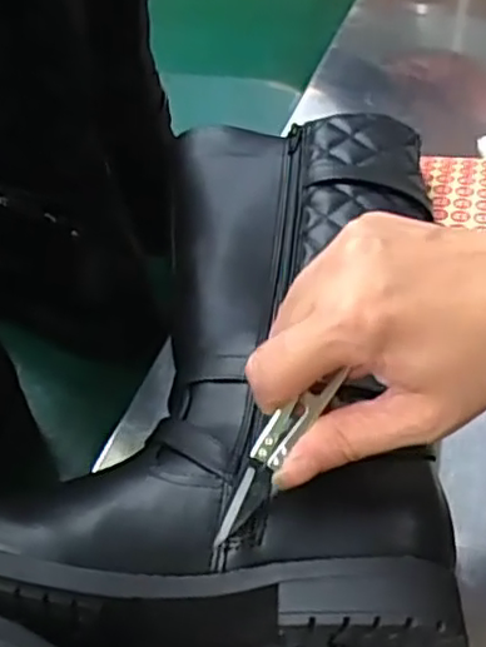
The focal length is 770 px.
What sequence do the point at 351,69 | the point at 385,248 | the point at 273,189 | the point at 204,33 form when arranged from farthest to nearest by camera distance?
1. the point at 204,33
2. the point at 351,69
3. the point at 273,189
4. the point at 385,248

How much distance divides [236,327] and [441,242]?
0.127 meters

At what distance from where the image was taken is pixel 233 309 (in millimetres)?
385

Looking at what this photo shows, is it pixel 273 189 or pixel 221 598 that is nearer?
pixel 221 598

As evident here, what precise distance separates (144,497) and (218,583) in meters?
0.045

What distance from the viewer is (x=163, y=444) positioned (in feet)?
1.072

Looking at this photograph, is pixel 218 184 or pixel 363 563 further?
pixel 218 184

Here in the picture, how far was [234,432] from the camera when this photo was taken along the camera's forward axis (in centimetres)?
32.7

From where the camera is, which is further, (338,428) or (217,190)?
(217,190)

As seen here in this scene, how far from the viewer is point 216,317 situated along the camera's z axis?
38.0 centimetres

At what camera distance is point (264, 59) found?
1.428m

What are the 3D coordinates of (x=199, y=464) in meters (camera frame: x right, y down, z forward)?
(-0.017, 0.058, 0.311)

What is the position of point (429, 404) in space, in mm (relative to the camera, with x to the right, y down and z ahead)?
(65, 28, 266)

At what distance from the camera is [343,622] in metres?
0.272

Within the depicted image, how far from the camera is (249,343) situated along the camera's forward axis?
0.371 metres

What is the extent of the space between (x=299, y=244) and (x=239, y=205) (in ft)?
0.143

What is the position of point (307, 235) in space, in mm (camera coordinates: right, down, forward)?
(36, -48, 428)

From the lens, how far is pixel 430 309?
0.260m

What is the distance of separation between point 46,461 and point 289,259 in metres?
0.184

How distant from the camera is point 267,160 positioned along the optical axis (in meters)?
0.471

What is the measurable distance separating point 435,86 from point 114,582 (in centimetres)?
97.1

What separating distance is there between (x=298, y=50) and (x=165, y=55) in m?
0.235

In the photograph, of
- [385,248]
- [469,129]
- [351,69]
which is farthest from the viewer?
[469,129]
